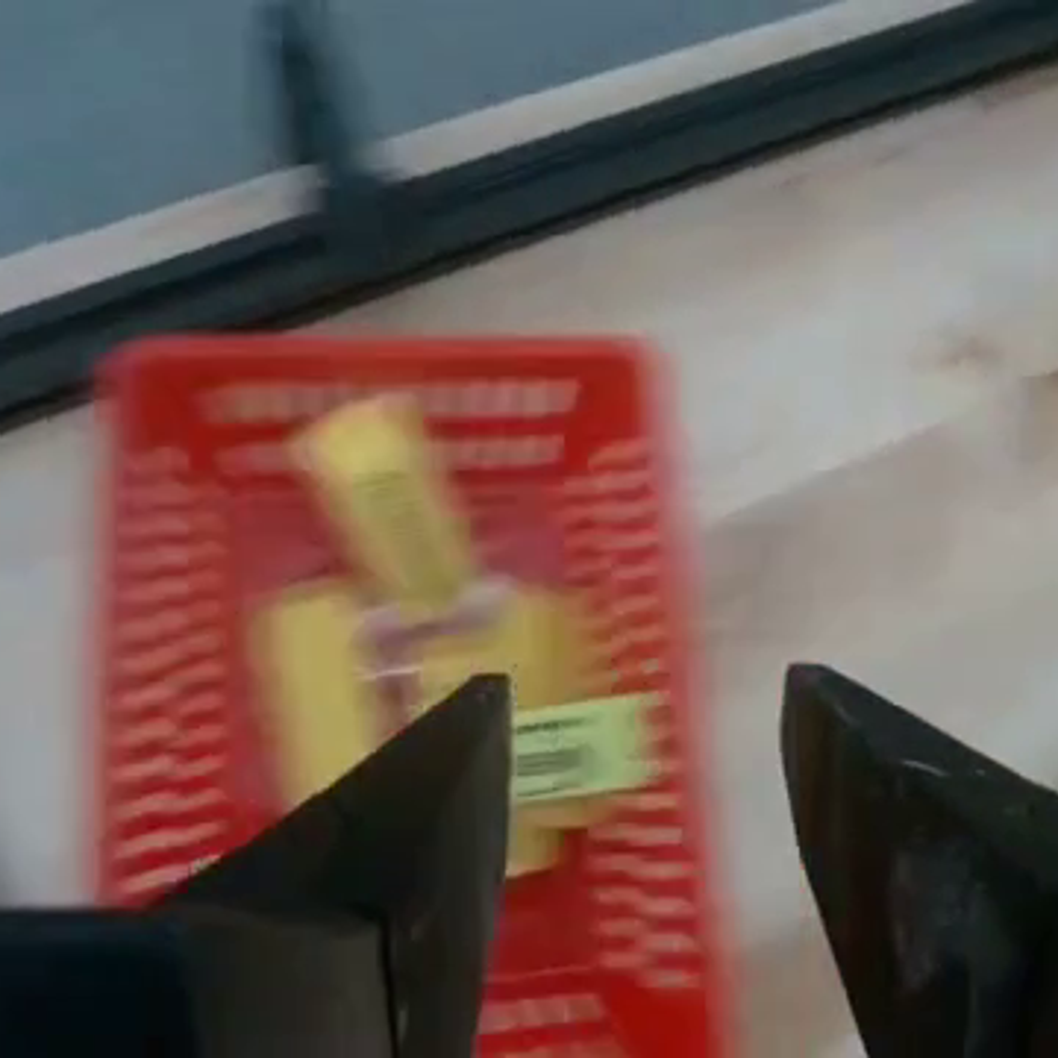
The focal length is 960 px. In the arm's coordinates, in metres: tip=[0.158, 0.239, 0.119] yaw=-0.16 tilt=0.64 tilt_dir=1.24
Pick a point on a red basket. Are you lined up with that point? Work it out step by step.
Red basket: at (168, 648)
Spot straight below the gripper: (571, 753)
Offset right in the image: about -0.084 m
Offset up in the image: about 0.022 m
Image right, in the arm's axes = (cos(yaw), sin(yaw)) = (cos(-0.16), sin(-0.16)) = (0.987, -0.159)
Image up, in the arm's axes = (-sin(yaw), cos(yaw)) = (0.159, 0.987)
Move = offset right * image right + offset up * image up = -0.084 * (0.987, -0.159) + 0.022 * (0.159, 0.987) = (-0.079, 0.035) m
New position = tip + move = (0.158, 0.239) + (-0.079, 0.035) = (0.079, 0.274) m
Length of the move = sqrt((-0.079)^2 + 0.035^2) = 0.086 m
Lined up (within 0.02 m)? 0.086 >= 0.02, so no
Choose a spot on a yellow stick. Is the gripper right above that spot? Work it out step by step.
Yellow stick: at (371, 483)
Spot straight below the gripper: (571, 753)
Offset right in the image: about -0.042 m
Offset up in the image: about 0.055 m
Image right, in the arm's axes = (cos(yaw), sin(yaw)) = (cos(-0.16), sin(-0.16)) = (0.987, -0.159)
Image up, in the arm's axes = (-sin(yaw), cos(yaw)) = (0.159, 0.987)
Move = offset right * image right + offset up * image up = -0.042 * (0.987, -0.159) + 0.055 * (0.159, 0.987) = (-0.033, 0.061) m
New position = tip + move = (0.158, 0.239) + (-0.033, 0.061) = (0.125, 0.300) m
Length of the move = sqrt((-0.033)^2 + 0.061^2) = 0.069 m
Lined up (within 0.02 m)? 0.069 >= 0.02, so no
